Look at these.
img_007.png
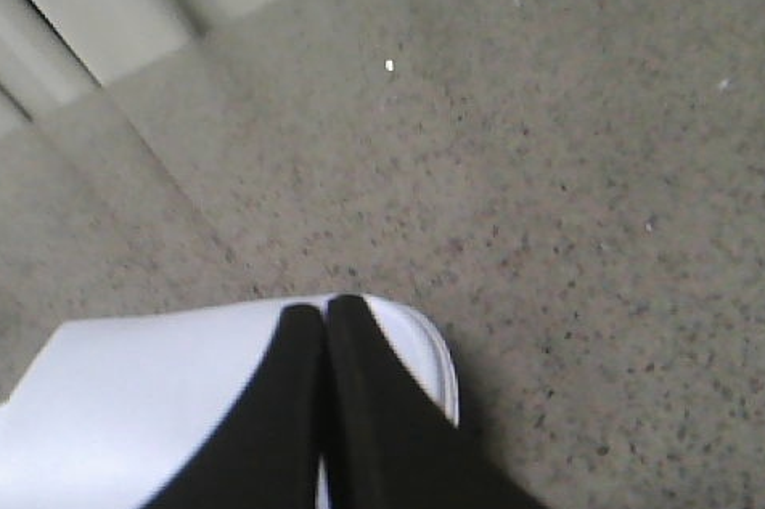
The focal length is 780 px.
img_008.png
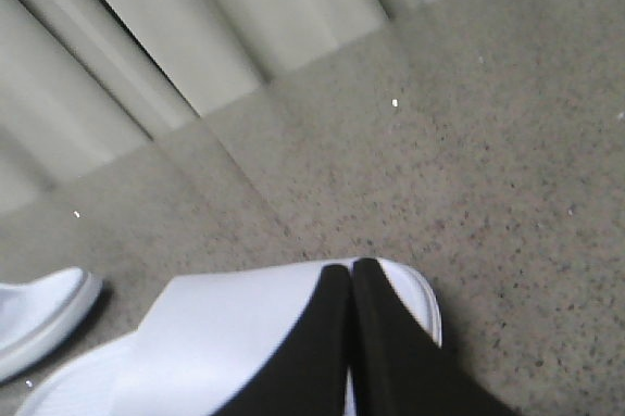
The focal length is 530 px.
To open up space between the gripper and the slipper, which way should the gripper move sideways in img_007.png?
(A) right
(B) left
(A)
